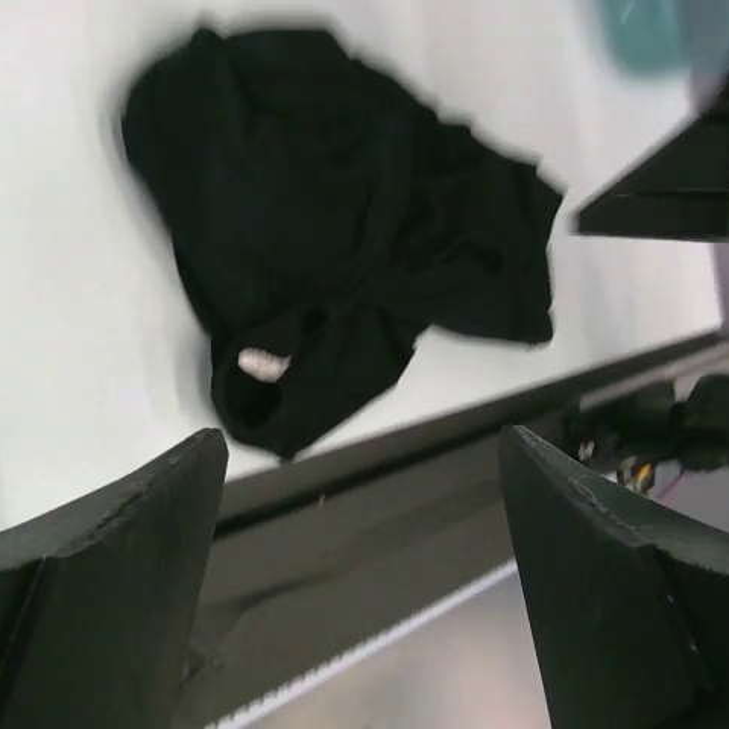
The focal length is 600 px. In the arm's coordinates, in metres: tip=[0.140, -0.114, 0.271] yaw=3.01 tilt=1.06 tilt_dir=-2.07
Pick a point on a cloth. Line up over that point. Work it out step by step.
Cloth: pixel (342, 220)
Spot straight below the gripper: (138, 422)
Error right in the picture ≈ 0.129 m
Error up in the picture ≈ 0.142 m
Picture right, in the arm's axes = (cos(yaw), sin(yaw)) = (cos(3.01), sin(3.01)) = (-0.991, 0.131)
Picture up, in the arm's axes = (-sin(yaw), cos(yaw)) = (-0.131, -0.991)
Move = error right · picture right + error up · picture up = 0.129 · (-0.991, 0.131) + 0.142 · (-0.131, -0.991) = (-0.146, -0.124) m
Goal = tip + move = (0.140, -0.114) + (-0.146, -0.124) = (-0.006, -0.238) m
Length of the move = √((-0.146)² + (-0.124)²) = 0.192 m
Already lined up (within 0.02 m)? 0.192 ≥ 0.02, so no
